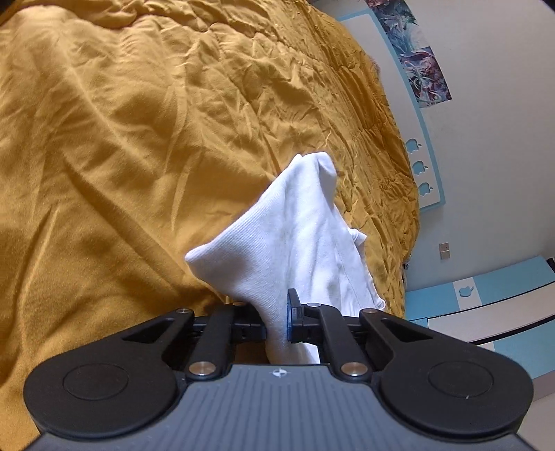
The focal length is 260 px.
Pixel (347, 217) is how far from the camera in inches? Somewhere near 17.8 in.
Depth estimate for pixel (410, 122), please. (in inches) The camera is 59.5 in from pixel (410, 122).
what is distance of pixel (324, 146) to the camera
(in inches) That's 16.3 in.
